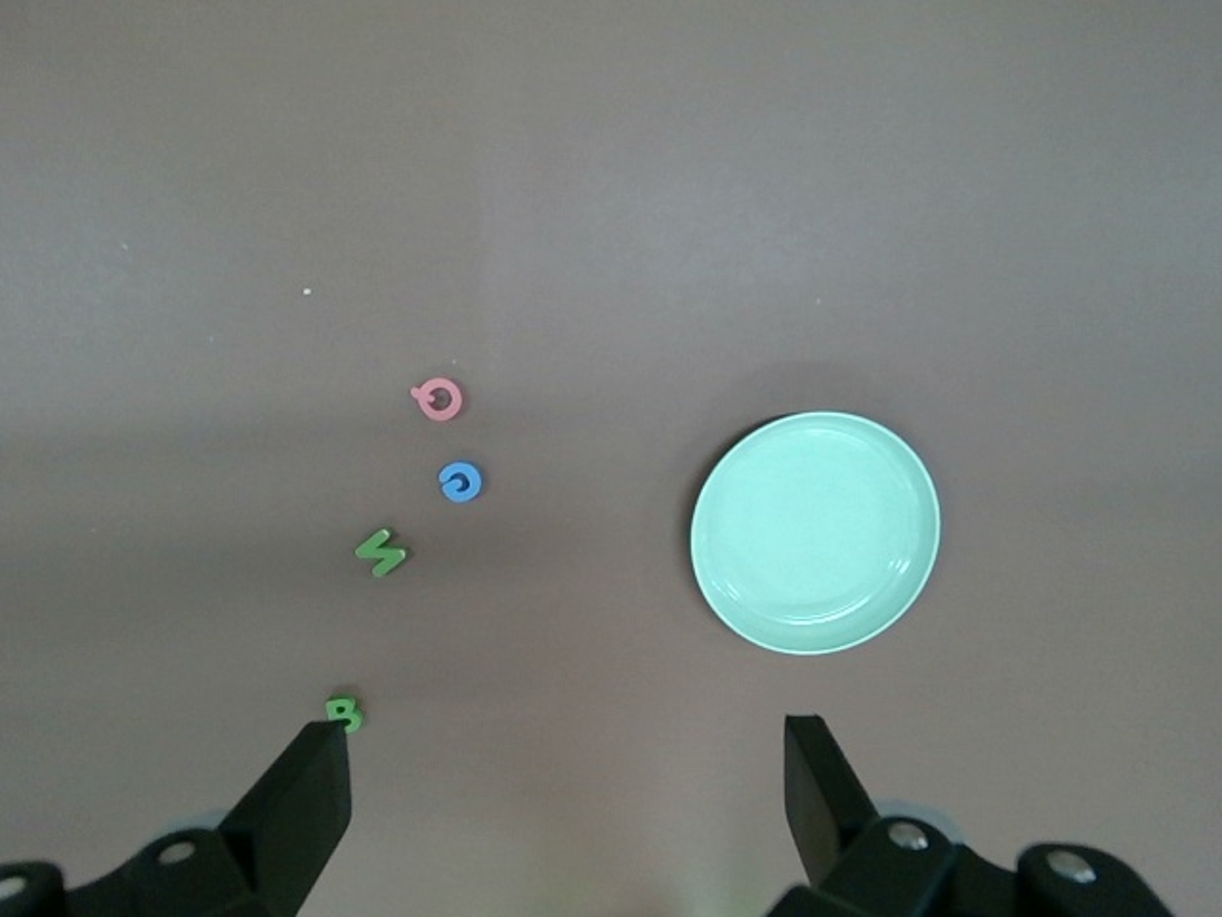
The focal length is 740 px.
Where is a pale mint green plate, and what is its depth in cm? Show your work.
Location: (816, 524)
Edges: (692, 533), (938, 533)
Span in pixels = 938 - 692 = 246 px
Actual span: about 19.6 cm
Depth = focal length * actual span / span in pixels = 740 * 19.6 / 246 = 59.0 cm
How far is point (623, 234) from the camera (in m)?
0.551
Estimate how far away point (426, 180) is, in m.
0.538
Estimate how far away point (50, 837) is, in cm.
63.0
